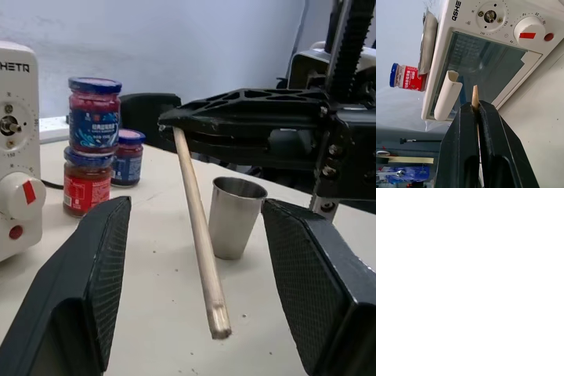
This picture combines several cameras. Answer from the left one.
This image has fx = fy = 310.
Q: By how much does the camera's distance to the cup at (234, 216) exceed its distance to the point at (308, 298)?
A: About 27.1 cm
Q: Straight-line distance, the point at (234, 225) to the cup at (234, 216)?
A: About 1.3 cm
Q: is the point at (81, 287) more distant from the lens than the point at (96, 105)
(Y/N)
A: N
